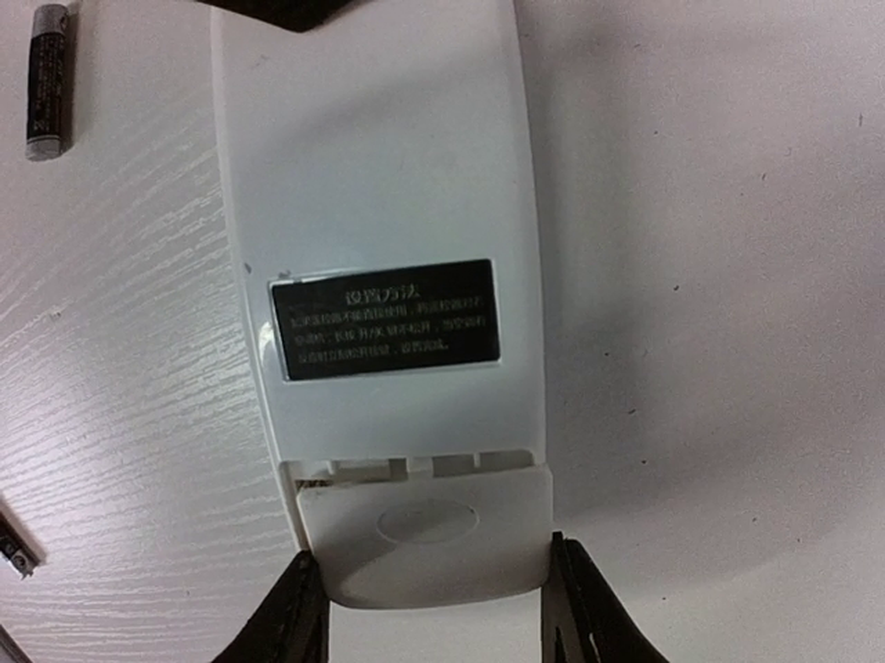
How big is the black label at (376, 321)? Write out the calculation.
Real size: about 3.7 cm
Endpoints: (280, 331), (496, 309)
Size in pixels = sqrt((496 - 280)^2 + (331 - 309)^2) = 217 px
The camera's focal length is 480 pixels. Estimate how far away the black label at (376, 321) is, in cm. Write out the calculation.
Depth = focal length * real size / size in pixels = 480 * 3.7 / 217 = 8.2 cm
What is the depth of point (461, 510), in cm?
8.3
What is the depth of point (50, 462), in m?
0.114
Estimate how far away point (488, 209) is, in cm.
7.3
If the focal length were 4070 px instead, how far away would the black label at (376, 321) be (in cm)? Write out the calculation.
Depth = focal length * real size / size in pixels = 4070 * 3.7 / 217 = 69.4 cm
